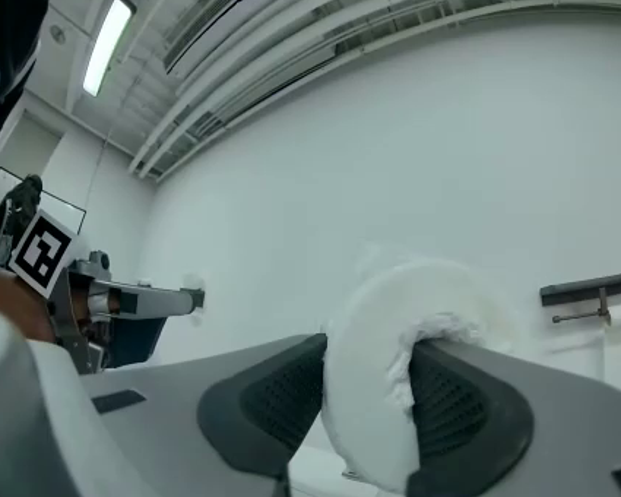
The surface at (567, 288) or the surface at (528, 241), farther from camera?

Probably the surface at (528, 241).

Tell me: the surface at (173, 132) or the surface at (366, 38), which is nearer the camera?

It's the surface at (366, 38).

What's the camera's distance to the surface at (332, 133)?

Close to 106.8 cm.

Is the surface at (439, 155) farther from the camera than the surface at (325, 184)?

no

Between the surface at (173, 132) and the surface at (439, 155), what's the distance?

246.0 cm

